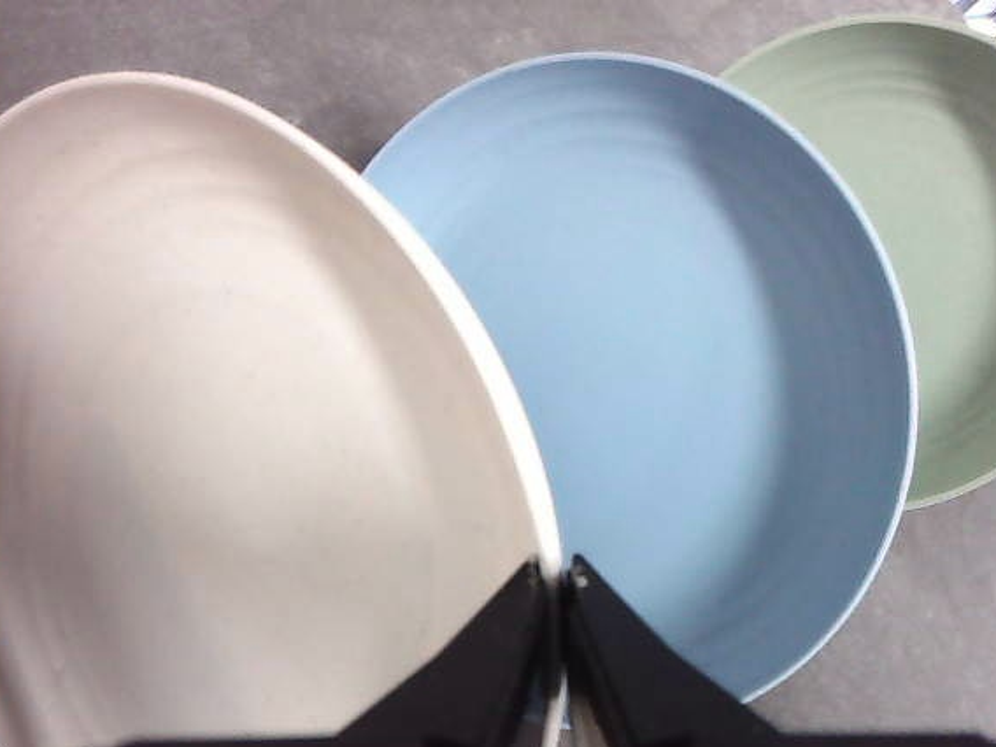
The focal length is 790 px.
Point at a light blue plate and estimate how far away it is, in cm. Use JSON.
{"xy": [672, 272], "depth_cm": 24.9}
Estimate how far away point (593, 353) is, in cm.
26.3
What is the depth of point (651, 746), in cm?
7.0
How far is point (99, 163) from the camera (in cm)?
16.2
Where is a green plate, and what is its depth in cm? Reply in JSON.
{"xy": [972, 162], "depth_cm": 32.7}
